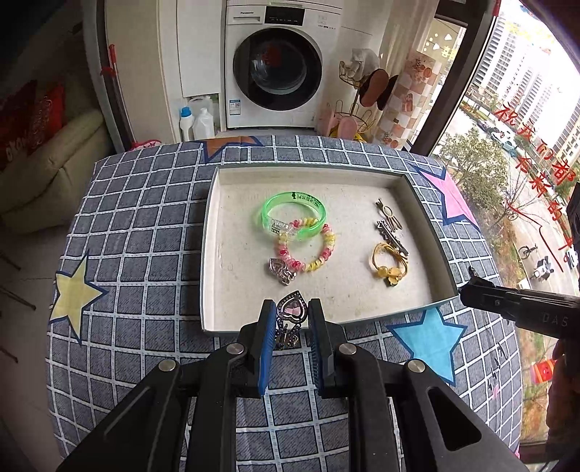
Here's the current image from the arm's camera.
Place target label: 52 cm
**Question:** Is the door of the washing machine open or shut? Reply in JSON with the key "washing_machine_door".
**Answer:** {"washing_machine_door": "shut"}

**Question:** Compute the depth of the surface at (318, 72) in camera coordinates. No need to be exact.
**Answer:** ~81 cm

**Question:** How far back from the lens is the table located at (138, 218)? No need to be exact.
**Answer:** ~26 cm

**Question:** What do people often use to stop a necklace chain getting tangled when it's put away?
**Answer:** A jewellery stand or hook

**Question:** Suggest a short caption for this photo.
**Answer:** Gripper sorting jewellery at a tray

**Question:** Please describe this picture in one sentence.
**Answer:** Black gripper fingers hold a silvery piece of jewellery over a dark checked table, where a pale tray holds a few bracelets and other trinkets, with a washing machine in the background.

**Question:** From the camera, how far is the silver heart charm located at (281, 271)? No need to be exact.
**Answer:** ~23 cm

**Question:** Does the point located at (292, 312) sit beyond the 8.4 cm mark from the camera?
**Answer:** yes

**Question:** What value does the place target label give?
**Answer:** The place target label gives 52 cm.

